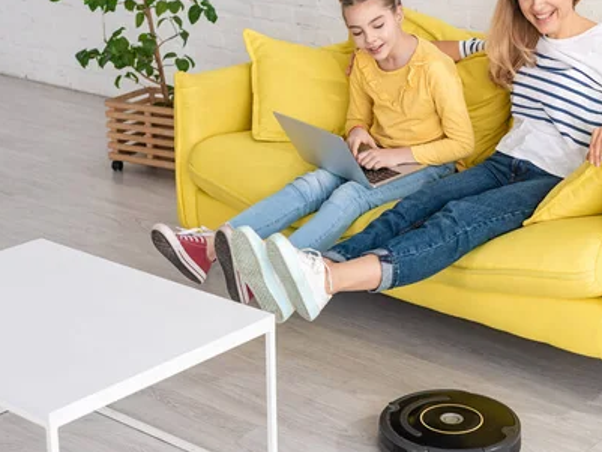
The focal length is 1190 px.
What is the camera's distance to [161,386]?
283 cm

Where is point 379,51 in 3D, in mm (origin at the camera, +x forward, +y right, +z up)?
(3086, 203, 453)

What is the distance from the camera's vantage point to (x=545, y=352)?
9.68 feet

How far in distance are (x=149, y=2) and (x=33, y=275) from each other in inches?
80.0

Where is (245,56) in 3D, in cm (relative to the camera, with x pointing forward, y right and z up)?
(491, -23, 70)

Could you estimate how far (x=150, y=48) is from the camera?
444cm

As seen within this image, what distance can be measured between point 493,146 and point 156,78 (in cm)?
178

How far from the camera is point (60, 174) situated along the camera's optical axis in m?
4.49

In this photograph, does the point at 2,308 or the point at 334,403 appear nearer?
the point at 2,308

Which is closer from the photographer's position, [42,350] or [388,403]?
[42,350]

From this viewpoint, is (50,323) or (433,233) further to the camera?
(433,233)

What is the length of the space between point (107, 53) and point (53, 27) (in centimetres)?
151

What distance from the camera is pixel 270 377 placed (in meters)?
2.30

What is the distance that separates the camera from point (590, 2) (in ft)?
12.4

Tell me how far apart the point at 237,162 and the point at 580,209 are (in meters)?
1.03

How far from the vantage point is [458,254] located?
2.71 meters

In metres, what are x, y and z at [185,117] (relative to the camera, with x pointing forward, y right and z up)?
(3.47, -0.34, 0.31)

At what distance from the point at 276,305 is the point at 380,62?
0.87 m

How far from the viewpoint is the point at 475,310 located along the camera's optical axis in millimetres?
2779

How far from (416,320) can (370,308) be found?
152mm

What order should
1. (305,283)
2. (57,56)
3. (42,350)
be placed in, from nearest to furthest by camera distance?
(42,350)
(305,283)
(57,56)

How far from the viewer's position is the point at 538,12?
9.46 ft

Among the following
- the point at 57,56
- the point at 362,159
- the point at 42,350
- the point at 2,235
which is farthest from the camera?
the point at 57,56
